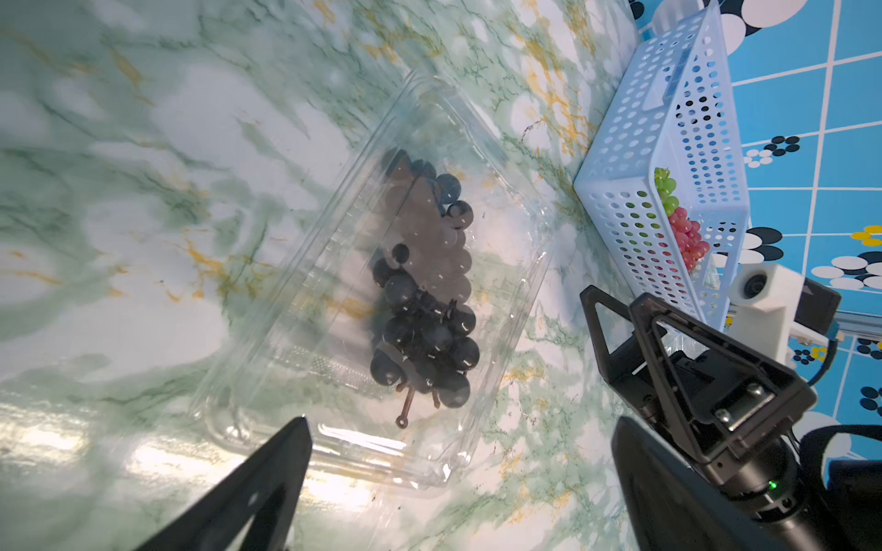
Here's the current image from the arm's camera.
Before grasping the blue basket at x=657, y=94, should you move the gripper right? Yes
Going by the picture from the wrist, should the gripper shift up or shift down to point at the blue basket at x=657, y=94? Up
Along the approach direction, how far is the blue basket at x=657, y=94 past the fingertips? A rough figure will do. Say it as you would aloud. Twelve inches
